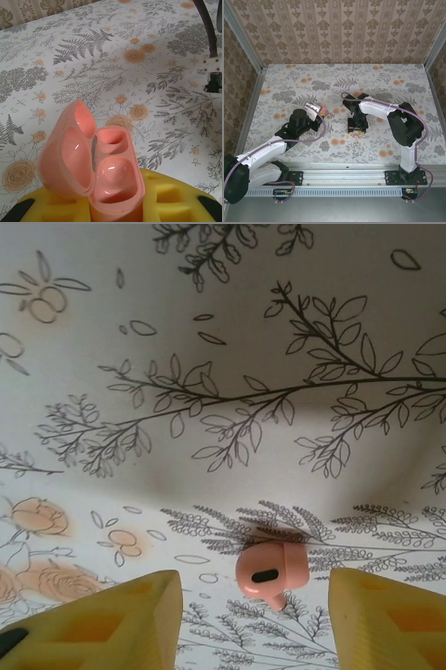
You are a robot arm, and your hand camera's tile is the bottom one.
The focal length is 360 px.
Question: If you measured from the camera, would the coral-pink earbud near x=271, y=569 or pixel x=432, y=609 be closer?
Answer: pixel x=432, y=609

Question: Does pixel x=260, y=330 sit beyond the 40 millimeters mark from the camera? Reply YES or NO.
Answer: YES

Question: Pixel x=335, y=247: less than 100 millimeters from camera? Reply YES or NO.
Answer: YES

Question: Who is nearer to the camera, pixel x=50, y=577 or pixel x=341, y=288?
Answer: pixel x=341, y=288

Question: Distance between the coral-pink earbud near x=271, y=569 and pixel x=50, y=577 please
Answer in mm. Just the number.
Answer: 87

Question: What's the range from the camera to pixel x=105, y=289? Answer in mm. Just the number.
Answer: 71

